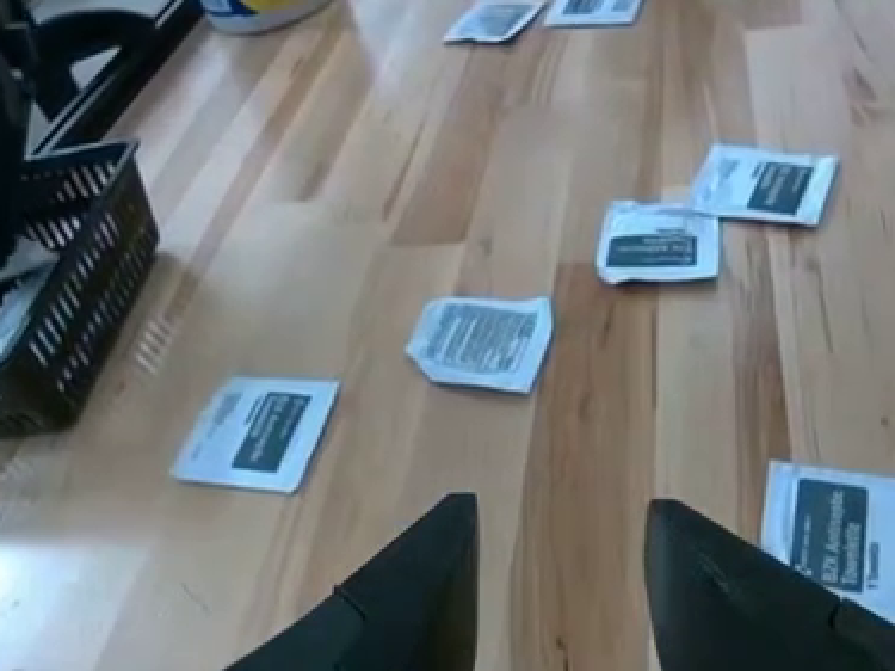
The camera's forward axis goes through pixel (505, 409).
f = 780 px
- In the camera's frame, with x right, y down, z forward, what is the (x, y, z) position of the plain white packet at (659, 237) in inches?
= (2.7, -3.0, 13.4)
